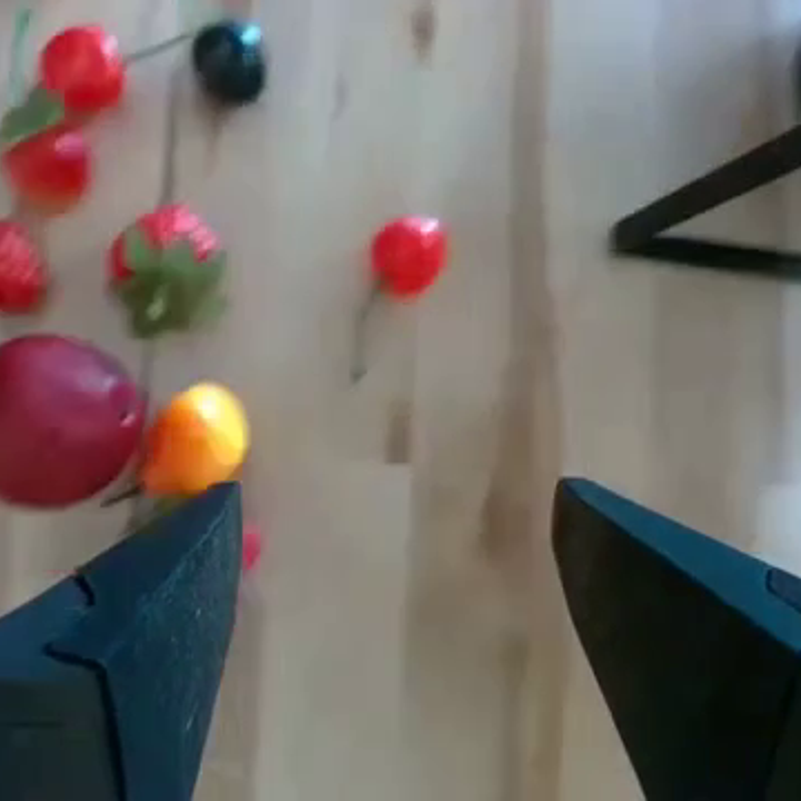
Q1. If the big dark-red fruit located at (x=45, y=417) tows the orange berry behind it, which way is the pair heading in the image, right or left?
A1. left

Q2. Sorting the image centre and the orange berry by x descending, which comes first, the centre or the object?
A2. the centre

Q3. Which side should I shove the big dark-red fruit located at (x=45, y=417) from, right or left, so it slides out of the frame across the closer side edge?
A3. right

